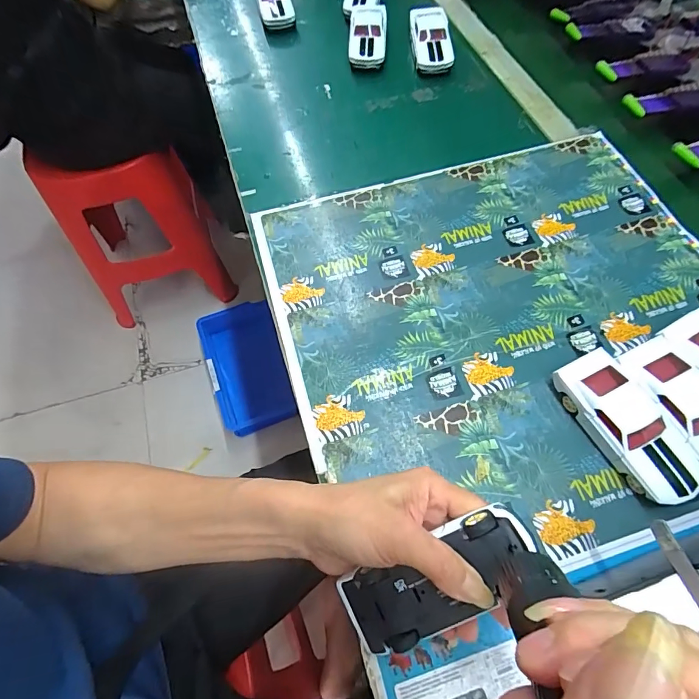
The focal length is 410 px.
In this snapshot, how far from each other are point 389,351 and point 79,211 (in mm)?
973

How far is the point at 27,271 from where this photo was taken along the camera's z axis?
1.563 meters

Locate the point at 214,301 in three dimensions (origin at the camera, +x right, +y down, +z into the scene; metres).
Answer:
(-0.430, -0.151, 1.333)

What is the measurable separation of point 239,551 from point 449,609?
15.0cm

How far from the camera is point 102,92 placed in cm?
83.1

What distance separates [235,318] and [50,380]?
58.8 cm

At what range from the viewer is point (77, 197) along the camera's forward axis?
96.9 centimetres

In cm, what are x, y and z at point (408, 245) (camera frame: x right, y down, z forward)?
(6.6, -11.5, 45.6)

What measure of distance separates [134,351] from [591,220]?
1.270m

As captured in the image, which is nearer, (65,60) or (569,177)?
(569,177)

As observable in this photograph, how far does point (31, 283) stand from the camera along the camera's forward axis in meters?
1.508

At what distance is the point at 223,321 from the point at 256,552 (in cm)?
106.4

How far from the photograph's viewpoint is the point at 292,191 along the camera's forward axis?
1.645ft

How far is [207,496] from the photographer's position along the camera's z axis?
0.303 metres

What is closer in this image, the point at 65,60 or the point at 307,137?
the point at 307,137

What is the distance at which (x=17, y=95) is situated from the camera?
0.804 m

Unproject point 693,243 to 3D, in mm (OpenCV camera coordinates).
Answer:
(368, -113, 434)

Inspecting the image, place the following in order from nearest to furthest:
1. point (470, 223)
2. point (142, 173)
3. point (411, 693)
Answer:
point (411, 693) < point (470, 223) < point (142, 173)

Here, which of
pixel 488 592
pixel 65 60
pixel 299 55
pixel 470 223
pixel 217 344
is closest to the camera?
pixel 488 592

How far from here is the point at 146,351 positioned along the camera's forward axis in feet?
4.241

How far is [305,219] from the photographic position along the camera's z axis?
486 millimetres

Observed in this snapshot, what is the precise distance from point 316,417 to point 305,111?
44.7 centimetres
